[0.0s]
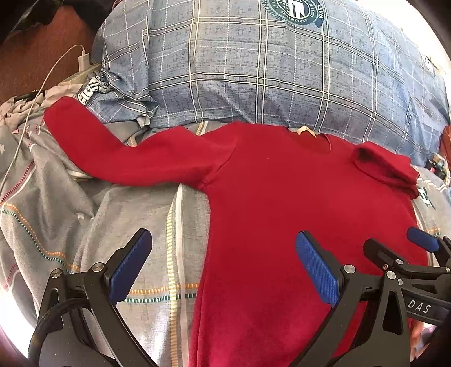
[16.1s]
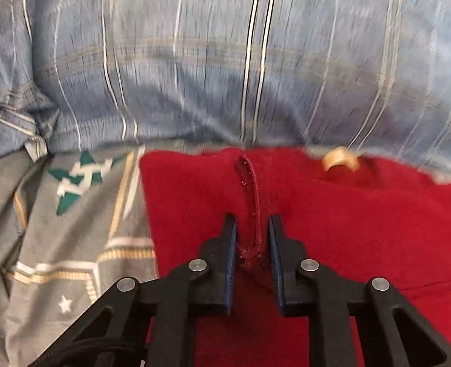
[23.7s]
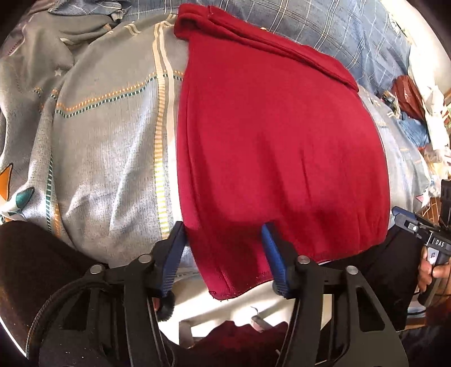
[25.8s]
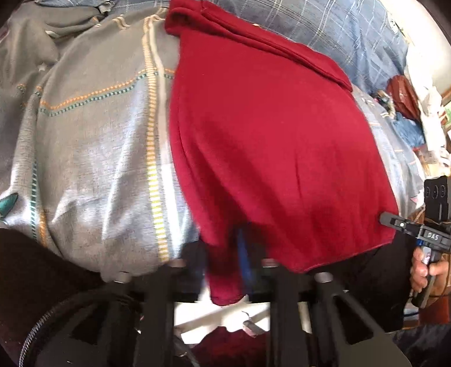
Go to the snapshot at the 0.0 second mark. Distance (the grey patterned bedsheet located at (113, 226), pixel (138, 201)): 1.9 in.
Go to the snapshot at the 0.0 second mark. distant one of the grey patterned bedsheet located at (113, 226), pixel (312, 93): Pixel (312, 93).
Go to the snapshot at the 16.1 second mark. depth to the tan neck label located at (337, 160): 9.4 in.
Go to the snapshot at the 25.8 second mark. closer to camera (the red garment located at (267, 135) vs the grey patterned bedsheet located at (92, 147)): The grey patterned bedsheet.
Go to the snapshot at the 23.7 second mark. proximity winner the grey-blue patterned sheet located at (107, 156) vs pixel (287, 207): The grey-blue patterned sheet located at (107, 156).
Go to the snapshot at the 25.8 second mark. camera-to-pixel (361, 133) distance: 9.4 in.
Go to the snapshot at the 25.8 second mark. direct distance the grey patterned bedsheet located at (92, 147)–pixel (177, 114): 3.0 in.
